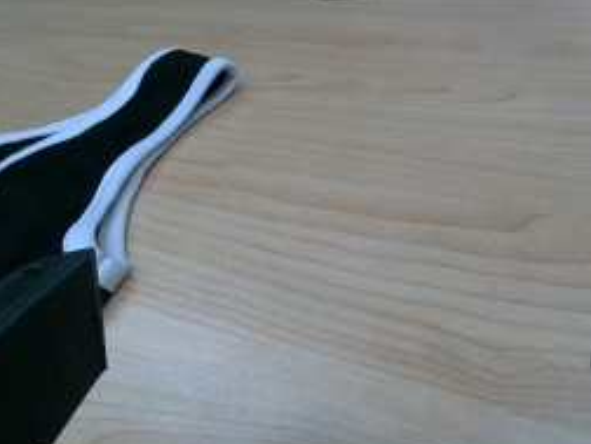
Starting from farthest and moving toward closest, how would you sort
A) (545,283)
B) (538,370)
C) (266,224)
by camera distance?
(266,224) > (545,283) > (538,370)

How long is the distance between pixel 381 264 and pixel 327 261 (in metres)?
0.019

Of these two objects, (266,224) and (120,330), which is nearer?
(120,330)

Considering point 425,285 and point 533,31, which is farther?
point 533,31

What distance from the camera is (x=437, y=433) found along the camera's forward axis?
0.418 feet

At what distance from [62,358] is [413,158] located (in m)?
0.179

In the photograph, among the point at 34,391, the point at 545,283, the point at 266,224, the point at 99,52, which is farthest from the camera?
the point at 99,52

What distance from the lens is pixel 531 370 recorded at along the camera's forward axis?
139mm

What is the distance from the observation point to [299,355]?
0.149 m

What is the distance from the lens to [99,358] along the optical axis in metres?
0.087

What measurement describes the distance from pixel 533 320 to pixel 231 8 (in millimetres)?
349

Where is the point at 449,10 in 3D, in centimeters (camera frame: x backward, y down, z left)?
(-36.4, -15.0, -10.9)

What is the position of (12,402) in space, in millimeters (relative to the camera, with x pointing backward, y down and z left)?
(-64, 23, 36)

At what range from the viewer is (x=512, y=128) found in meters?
0.236

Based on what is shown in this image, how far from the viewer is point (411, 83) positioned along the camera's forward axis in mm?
281

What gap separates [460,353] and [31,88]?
30.3cm

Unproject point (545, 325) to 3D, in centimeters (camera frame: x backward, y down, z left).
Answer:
(-15.0, 3.1, -7.4)

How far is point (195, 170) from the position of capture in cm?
23.2

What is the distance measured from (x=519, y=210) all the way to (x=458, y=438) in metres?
0.098

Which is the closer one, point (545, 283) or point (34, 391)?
point (34, 391)

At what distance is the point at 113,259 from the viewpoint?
179mm

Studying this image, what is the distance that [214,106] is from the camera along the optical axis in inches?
10.84

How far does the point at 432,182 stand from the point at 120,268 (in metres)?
0.125
